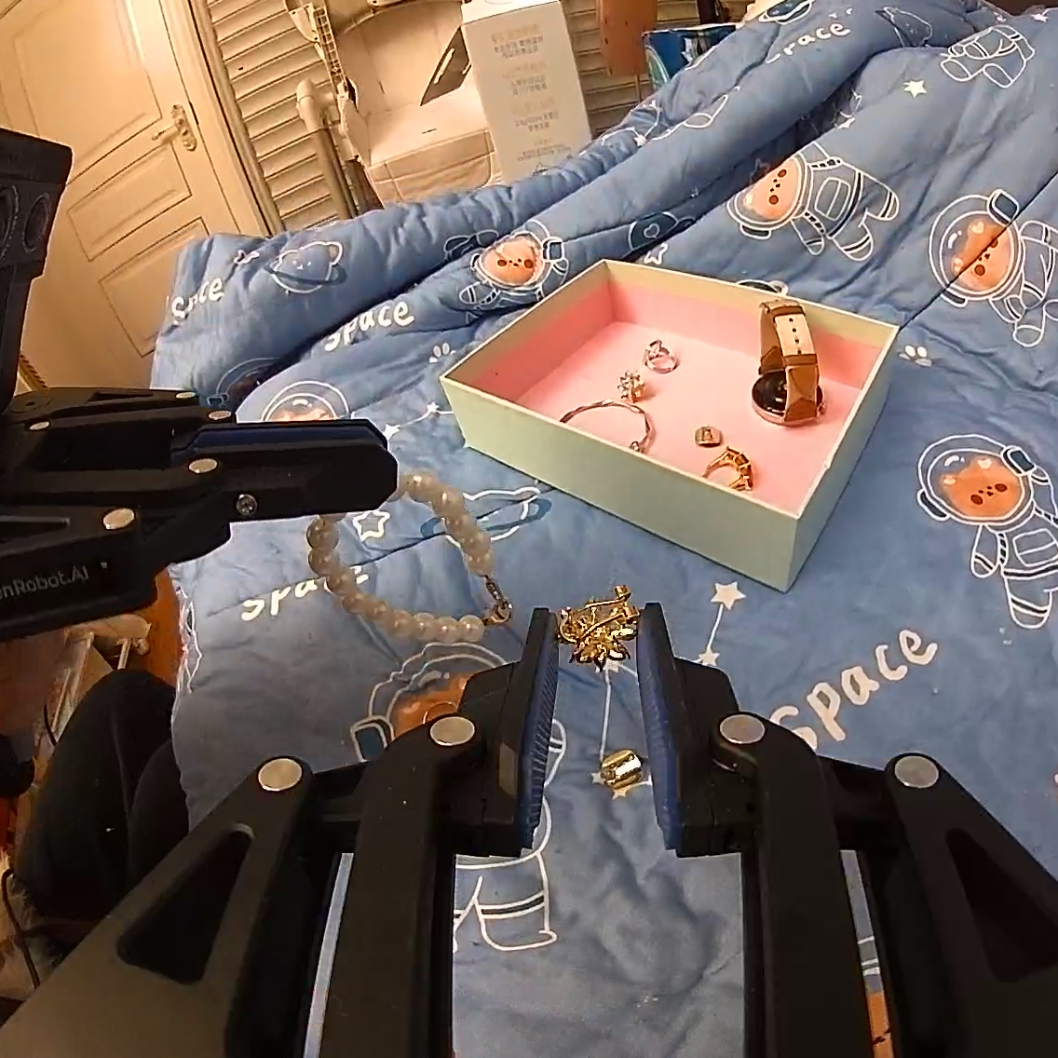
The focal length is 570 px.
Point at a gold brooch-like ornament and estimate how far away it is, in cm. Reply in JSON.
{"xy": [598, 627], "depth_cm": 12.6}
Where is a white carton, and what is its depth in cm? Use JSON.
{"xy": [515, 30], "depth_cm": 48.3}
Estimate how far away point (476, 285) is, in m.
0.396
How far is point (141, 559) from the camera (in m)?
0.081
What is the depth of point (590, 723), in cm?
20.1
